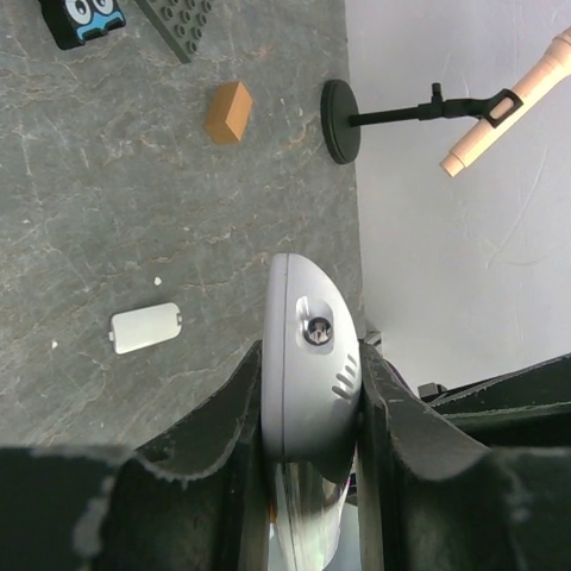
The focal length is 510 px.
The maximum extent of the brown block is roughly 6cm.
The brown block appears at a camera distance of 44cm.
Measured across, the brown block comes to 3cm.
